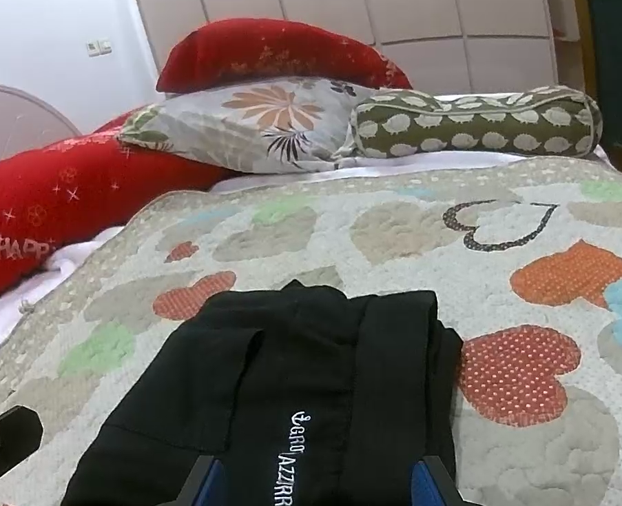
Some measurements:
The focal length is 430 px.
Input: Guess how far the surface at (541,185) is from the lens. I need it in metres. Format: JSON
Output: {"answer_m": 0.473}
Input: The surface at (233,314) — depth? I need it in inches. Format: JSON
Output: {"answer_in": 10.3}
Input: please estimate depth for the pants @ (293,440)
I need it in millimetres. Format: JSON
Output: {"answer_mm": 184}
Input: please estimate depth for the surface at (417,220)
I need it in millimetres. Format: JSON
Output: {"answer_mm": 443}
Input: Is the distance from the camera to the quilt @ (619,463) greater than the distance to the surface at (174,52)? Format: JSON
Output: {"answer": false}
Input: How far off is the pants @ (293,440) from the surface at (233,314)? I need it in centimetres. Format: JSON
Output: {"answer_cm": 10.1}
